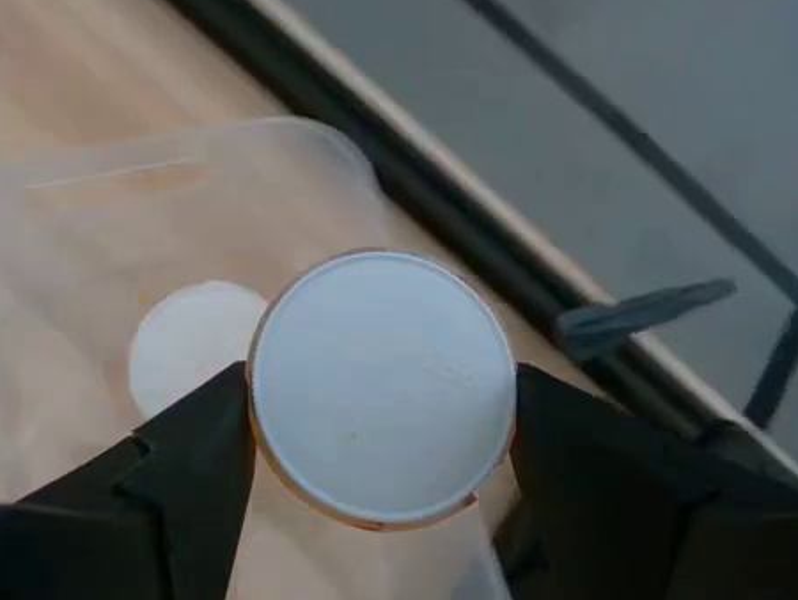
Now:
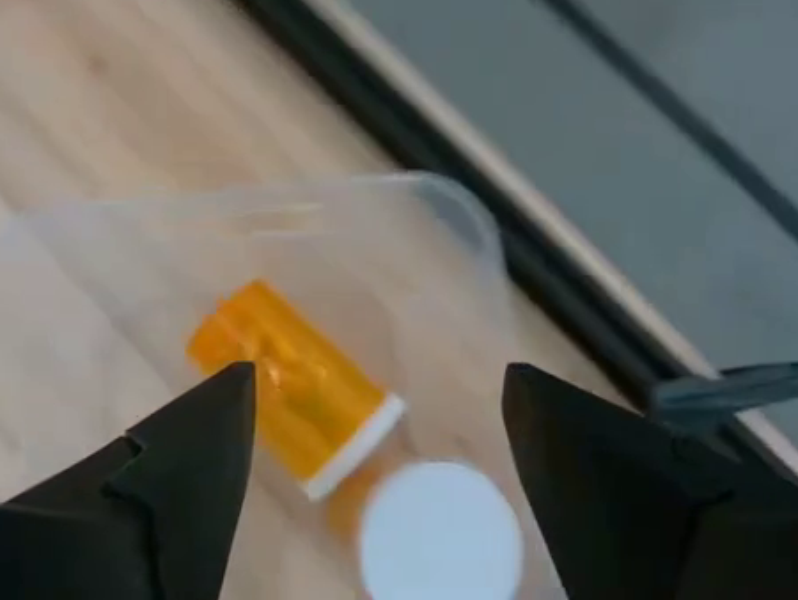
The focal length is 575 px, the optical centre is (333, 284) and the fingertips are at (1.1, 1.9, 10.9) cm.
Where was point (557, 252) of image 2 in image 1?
[443, 180]
